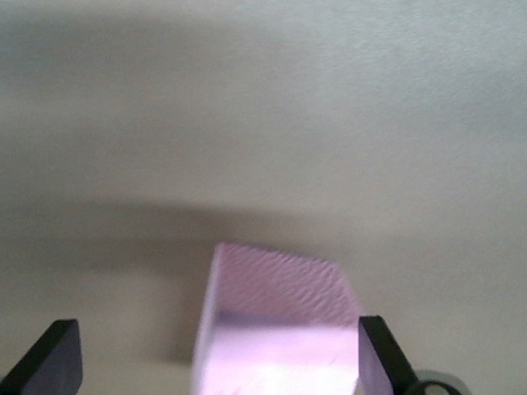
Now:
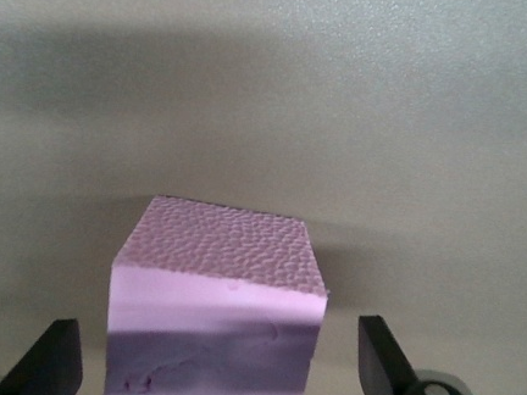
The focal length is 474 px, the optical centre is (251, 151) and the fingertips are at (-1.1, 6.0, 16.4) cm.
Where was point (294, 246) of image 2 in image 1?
[335, 289]
